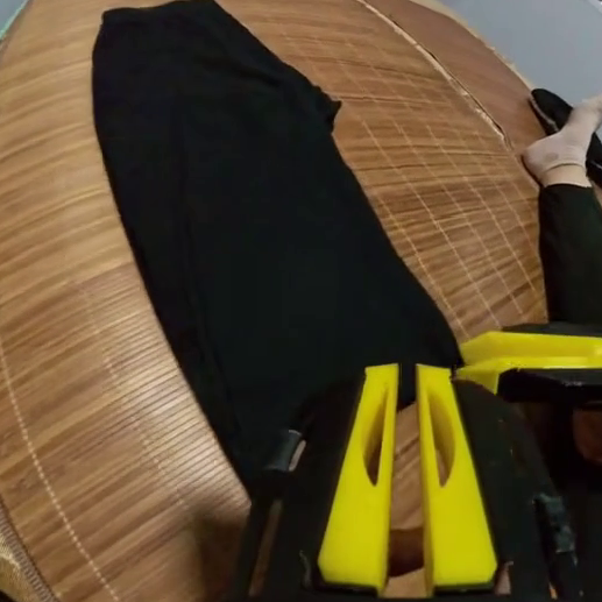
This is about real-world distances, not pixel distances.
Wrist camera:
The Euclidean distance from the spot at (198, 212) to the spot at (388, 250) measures 15.0cm.
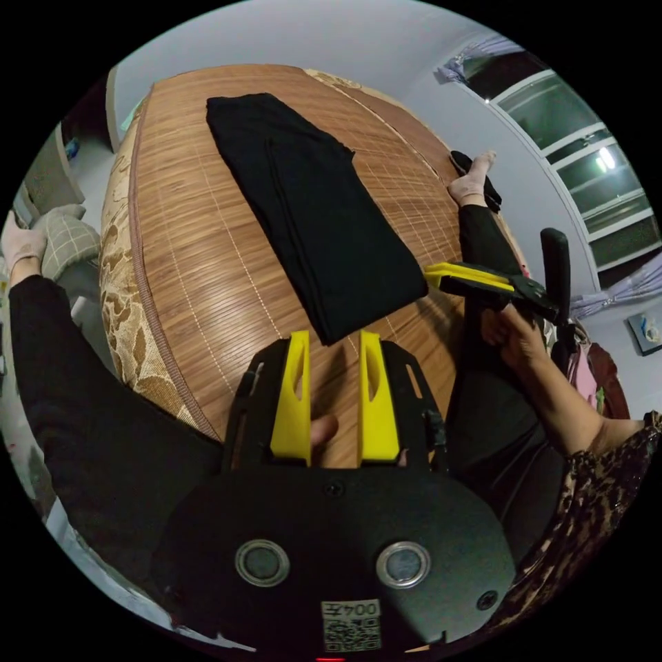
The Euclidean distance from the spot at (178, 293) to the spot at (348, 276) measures 19.0cm.
